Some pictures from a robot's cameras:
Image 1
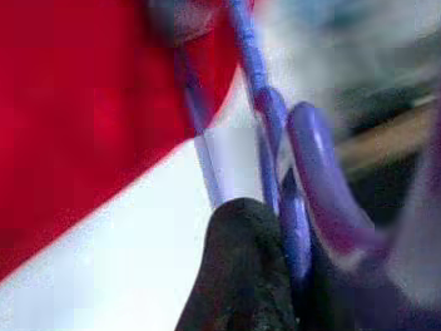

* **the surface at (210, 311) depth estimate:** 2.5 inches
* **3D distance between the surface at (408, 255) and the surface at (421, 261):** 0.1 inches
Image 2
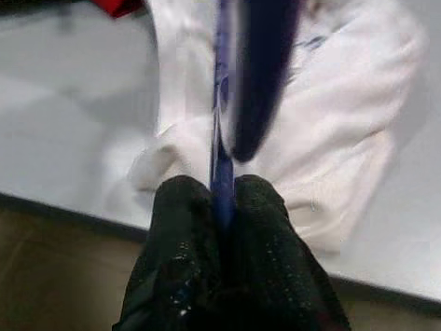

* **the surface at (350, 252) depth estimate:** 6.8 inches
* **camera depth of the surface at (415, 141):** 8.6 inches
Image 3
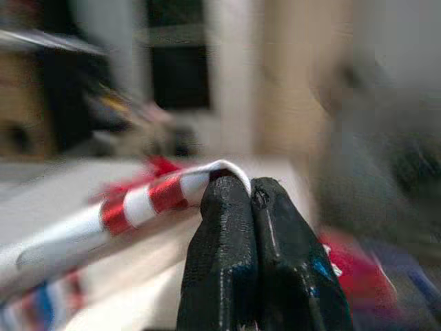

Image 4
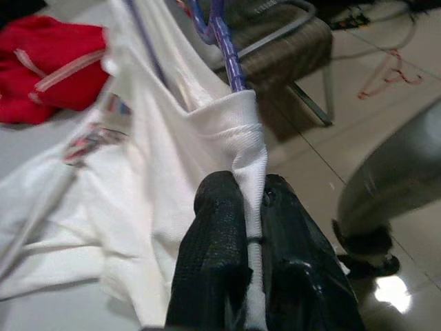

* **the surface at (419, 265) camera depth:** 31.2 inches
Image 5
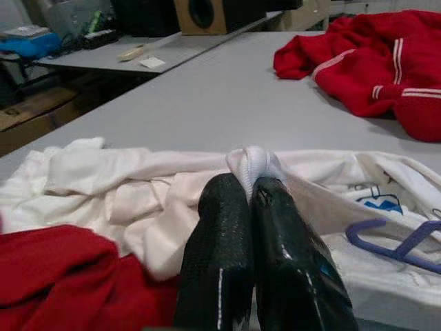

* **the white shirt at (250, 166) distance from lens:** 3.4 inches
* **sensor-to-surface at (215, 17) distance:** 35.3 inches
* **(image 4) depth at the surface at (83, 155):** 11.6 inches
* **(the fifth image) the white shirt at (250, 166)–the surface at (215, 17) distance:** 37.3 inches
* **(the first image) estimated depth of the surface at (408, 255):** 2.6 inches
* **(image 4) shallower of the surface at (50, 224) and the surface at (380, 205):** The surface at (50, 224)
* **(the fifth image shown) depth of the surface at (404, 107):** 12.5 inches
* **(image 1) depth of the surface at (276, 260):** 2.8 inches
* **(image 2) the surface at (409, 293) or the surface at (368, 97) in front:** The surface at (409, 293)
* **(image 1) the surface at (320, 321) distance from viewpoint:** 2.7 inches
